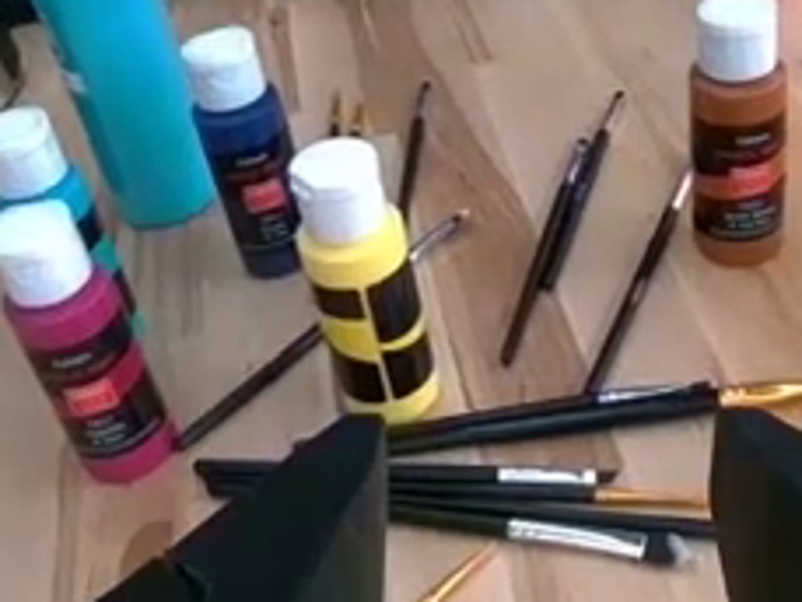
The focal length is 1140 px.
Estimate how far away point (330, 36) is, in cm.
62.8
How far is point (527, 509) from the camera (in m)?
0.349
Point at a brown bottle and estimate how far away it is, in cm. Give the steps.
Position in the image: (737, 82)
Edges: (691, 127), (786, 127)
Size in the image = 786 - 691 = 95 px
Actual size ~ 3.2 cm
Distance = focal length * actual size / size in the image = 1140 * 3.2 / 95 = 38.4 cm
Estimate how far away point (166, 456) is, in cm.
39.0
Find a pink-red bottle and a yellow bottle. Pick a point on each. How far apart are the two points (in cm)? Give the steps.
Pink-red bottle: at (61, 292), depth ~ 34.1 cm
Yellow bottle: at (355, 260), depth ~ 34.5 cm
Gap in the image plane ~ 8.9 cm
Depth gap = 34.5 - 34.1 = 0.4 cm
Distance = sqrt(gap in the image plane**2 + depth gap**2) = sqrt(8.9**2 + 0.4**2) = 8.9 cm
